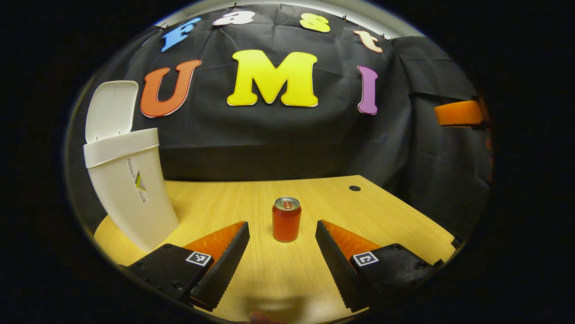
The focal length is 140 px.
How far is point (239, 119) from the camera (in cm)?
47.2
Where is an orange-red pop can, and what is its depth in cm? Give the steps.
Location: (286, 209)
Opposite edges: (272, 219), (300, 219)
Apparent size = 300 - 272 = 28 px
Physical size ~ 5.5 cm
Depth = focal length * physical size / apparent size = 140 * 5.5 / 28 = 27.5 cm
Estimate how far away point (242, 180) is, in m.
0.55
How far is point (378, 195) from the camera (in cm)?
47.5
